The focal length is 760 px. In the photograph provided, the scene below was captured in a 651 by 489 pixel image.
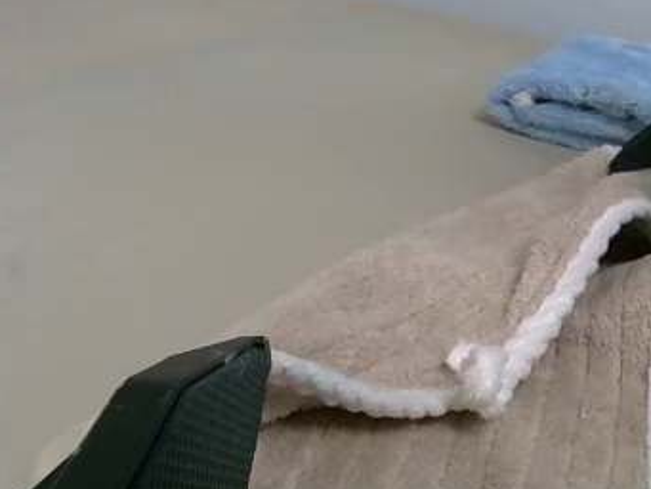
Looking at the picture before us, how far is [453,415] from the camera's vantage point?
21.9 cm

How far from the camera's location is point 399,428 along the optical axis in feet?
0.70

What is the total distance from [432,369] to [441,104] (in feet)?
1.10

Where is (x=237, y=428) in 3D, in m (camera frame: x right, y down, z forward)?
(-0.010, 0.022, 0.092)

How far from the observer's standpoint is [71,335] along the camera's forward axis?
0.863 feet

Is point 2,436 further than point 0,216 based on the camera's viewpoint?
No

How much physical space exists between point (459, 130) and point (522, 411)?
29.2 cm

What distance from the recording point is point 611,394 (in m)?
0.23

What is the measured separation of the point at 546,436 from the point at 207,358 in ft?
0.50

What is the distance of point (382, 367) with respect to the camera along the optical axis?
23.5 cm

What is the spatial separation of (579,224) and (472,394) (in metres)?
0.09

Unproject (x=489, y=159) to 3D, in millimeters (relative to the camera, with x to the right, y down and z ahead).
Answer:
(98, -51, 444)

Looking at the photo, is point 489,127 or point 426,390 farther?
point 489,127

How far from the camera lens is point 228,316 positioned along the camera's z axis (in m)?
0.28

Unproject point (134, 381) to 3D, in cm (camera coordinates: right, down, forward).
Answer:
(-2.0, 1.4, 8.2)

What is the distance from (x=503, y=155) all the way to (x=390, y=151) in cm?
6.9

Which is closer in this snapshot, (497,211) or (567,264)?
(567,264)

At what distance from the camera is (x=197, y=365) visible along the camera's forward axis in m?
0.09

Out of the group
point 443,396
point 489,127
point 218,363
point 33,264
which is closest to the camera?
point 218,363

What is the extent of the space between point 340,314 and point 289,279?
0.135 feet

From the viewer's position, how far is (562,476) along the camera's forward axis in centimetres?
20.1

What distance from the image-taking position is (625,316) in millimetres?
249

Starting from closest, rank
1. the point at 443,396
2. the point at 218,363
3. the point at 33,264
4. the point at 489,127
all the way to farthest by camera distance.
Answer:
the point at 218,363, the point at 443,396, the point at 33,264, the point at 489,127
